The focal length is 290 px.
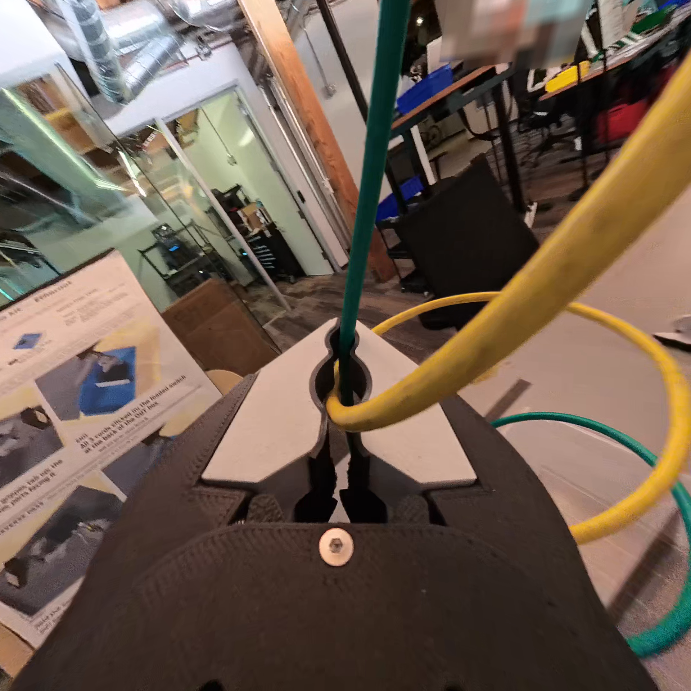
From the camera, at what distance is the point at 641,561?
29.6 cm

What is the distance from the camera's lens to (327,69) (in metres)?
4.155

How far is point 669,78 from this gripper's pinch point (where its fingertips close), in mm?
5491

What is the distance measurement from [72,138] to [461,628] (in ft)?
18.527

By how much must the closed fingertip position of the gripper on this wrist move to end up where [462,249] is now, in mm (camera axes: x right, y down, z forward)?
(338, -264, 685)

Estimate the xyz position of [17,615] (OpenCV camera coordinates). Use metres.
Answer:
(-0.320, 0.264, 0.282)

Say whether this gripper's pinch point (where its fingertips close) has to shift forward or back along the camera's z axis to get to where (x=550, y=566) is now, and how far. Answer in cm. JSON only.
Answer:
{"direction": "back", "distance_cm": 10.2}

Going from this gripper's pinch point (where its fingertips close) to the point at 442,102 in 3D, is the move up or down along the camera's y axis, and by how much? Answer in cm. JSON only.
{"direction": "up", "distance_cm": 148.8}

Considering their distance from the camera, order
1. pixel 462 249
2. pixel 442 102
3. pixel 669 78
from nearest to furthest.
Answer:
1. pixel 462 249
2. pixel 442 102
3. pixel 669 78

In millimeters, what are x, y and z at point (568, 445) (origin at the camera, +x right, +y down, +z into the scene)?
(317, 142, 413)

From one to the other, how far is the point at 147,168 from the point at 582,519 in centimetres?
554.4

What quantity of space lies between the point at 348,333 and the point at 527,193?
4.045m

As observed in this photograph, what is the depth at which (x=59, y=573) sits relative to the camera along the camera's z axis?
0.292 metres

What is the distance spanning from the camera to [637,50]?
8.322 ft

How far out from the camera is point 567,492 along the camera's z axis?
37.1 centimetres

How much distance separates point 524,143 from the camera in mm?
4190

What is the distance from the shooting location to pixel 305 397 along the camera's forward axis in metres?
0.087

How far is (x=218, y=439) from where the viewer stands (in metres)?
0.074

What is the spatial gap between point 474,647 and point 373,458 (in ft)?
0.114

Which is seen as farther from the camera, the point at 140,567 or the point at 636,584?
the point at 636,584

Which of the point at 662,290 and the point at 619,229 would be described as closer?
the point at 619,229

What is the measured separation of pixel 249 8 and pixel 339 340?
10.342 feet

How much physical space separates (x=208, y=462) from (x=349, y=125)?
5596 mm

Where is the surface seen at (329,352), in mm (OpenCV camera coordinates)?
(-6, 3, 107)

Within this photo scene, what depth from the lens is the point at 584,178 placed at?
253.6cm

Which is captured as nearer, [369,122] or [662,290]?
[369,122]

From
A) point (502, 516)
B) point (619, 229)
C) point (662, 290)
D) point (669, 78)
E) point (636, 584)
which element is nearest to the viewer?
point (619, 229)
